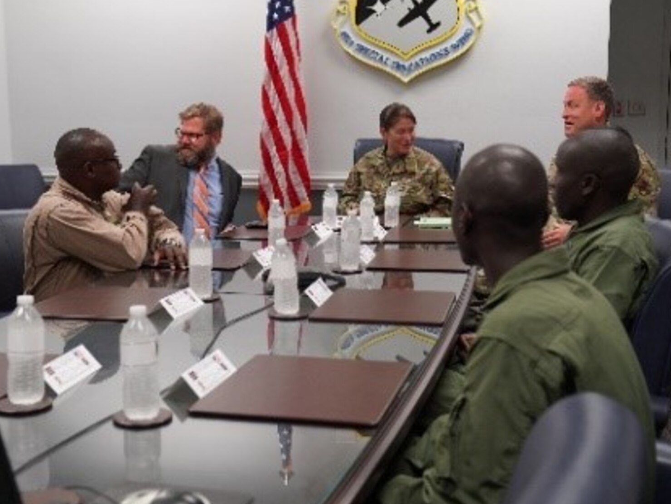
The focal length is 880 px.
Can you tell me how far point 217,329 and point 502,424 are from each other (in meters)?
1.01

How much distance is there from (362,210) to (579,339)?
88.0 inches

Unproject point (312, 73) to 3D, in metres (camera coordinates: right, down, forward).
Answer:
(-0.14, -1.14, 5.59)

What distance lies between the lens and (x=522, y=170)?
1541 mm

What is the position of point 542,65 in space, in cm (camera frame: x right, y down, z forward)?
(124, -112, 528)

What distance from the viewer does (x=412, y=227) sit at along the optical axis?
12.7 ft

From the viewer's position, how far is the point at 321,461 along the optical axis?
128 cm

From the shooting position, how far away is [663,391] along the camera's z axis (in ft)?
7.53

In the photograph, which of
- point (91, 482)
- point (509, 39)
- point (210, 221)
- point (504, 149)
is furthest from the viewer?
point (509, 39)

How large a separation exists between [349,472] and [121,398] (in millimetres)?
527

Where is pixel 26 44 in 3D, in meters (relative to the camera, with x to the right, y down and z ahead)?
(-2.08, -1.39, 5.87)

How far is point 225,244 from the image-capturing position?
3.51 metres

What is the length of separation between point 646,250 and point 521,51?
3246 mm

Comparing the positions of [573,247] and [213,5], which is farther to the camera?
[213,5]

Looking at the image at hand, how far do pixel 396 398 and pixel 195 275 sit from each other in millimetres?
1132

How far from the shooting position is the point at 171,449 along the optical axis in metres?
1.34

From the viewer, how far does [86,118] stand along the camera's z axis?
5.86 meters

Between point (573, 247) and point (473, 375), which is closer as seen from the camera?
point (473, 375)

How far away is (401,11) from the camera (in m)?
5.43

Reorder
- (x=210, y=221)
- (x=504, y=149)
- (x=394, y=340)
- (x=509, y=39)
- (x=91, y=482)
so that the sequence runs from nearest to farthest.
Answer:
(x=91, y=482) < (x=504, y=149) < (x=394, y=340) < (x=210, y=221) < (x=509, y=39)

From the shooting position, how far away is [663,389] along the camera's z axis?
2296 millimetres

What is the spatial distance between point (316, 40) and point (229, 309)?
3.56 m

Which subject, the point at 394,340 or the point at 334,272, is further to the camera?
the point at 334,272
